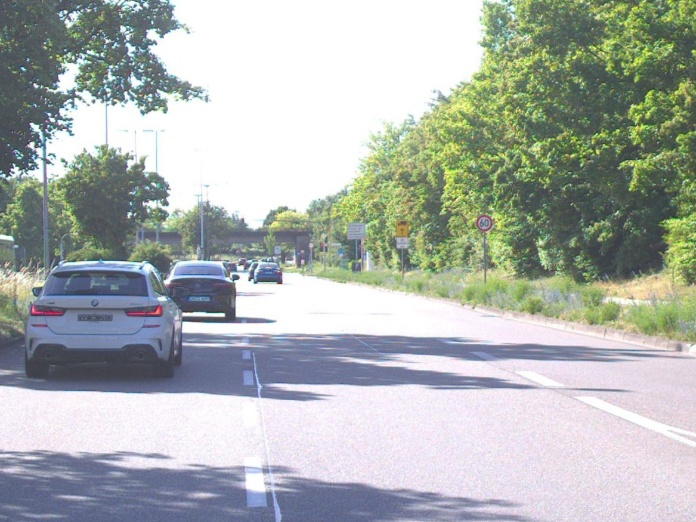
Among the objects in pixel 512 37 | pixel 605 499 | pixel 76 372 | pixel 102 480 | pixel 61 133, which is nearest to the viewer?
pixel 605 499

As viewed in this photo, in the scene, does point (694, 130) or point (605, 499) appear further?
point (694, 130)

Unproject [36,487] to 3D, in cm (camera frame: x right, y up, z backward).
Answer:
(-202, -146, -1334)

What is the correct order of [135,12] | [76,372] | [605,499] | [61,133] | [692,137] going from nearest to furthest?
[605,499], [76,372], [61,133], [135,12], [692,137]

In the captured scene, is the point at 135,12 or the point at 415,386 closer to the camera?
the point at 415,386

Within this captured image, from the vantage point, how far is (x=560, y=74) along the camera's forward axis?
5298 cm

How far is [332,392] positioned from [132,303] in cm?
283

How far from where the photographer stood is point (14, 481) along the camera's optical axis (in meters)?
13.7

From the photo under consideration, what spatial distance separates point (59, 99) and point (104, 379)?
10.8 metres

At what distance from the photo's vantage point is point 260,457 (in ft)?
49.9

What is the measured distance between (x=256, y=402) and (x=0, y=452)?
5494 millimetres

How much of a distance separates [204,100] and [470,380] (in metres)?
23.0

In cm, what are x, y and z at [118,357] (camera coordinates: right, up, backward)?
(-269, -112, -2405)

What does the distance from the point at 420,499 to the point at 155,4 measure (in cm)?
3322

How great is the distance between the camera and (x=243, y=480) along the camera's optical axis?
544 inches

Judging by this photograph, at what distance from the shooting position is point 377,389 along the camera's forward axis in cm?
2318

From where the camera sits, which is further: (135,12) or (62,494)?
(135,12)

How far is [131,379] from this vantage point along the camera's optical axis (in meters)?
24.8

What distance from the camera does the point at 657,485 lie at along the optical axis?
13572 millimetres

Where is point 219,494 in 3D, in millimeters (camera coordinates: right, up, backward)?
(-810, -1469, -12962)

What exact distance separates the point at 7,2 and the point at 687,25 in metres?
20.2

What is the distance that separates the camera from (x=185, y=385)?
2382cm

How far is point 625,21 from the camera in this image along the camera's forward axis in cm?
5316
